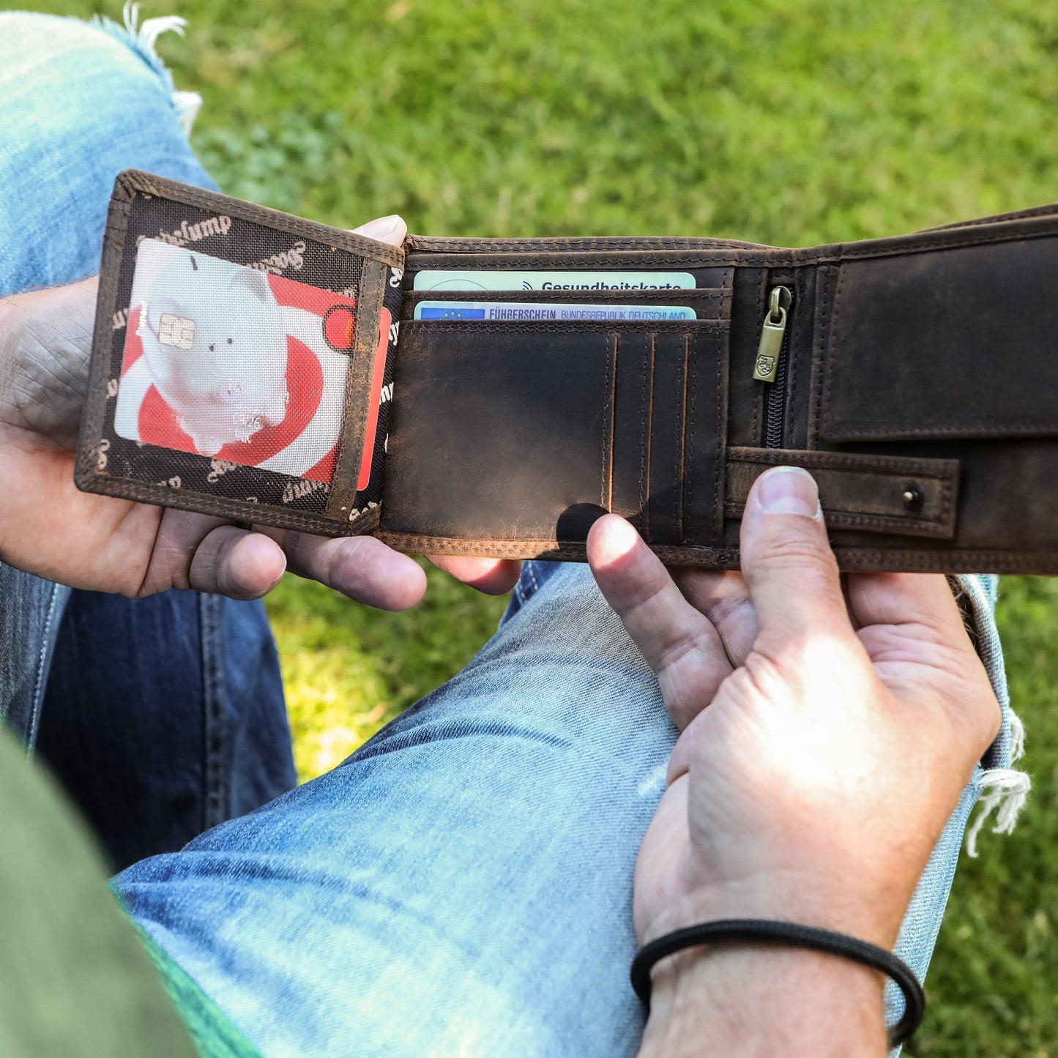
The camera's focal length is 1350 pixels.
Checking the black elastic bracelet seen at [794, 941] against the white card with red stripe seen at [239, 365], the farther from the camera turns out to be the white card with red stripe.
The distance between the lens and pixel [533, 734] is 37.8 cm.
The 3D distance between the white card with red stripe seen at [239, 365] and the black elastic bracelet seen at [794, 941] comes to 22.5 cm.
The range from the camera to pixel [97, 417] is 38.9 cm.
